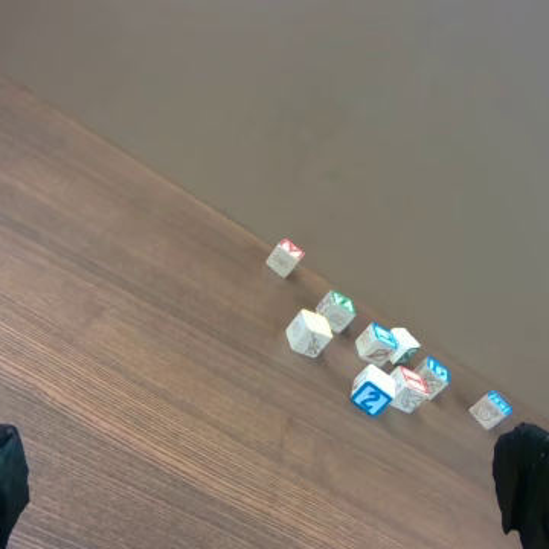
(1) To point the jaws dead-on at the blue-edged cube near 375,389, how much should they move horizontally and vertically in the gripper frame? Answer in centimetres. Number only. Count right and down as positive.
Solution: (9.8, 21.9)
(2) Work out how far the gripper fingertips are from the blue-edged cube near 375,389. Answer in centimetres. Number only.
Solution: 37.5
